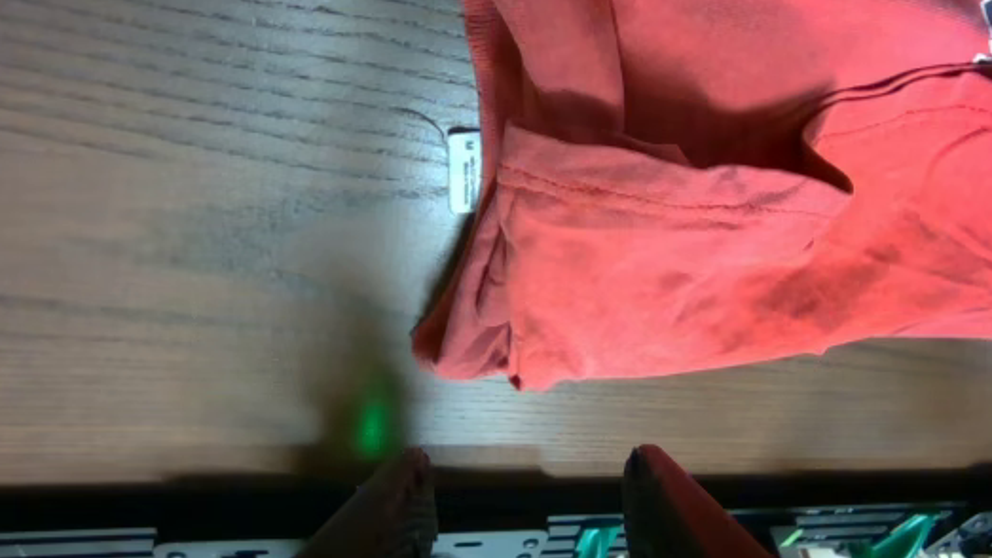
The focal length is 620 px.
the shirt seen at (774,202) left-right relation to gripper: Right
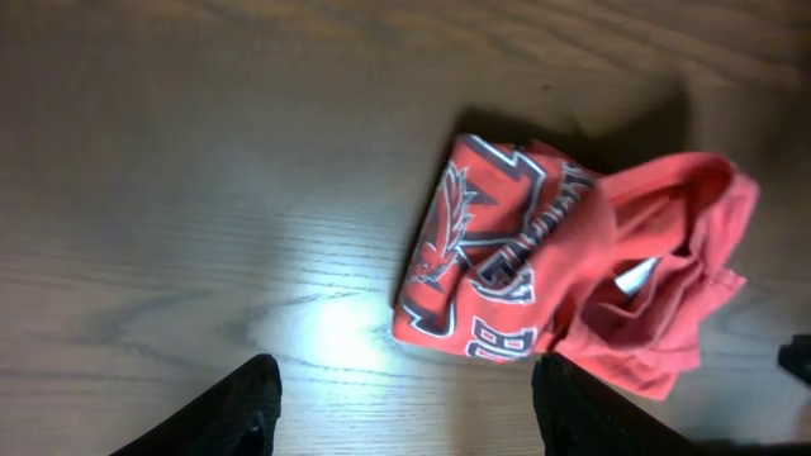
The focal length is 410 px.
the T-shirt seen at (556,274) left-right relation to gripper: Right
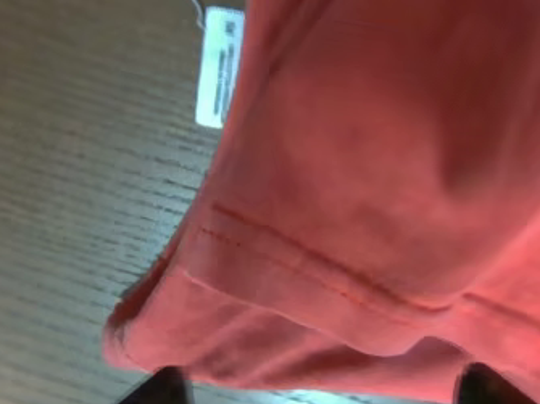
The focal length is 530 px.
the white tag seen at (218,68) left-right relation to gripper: Left
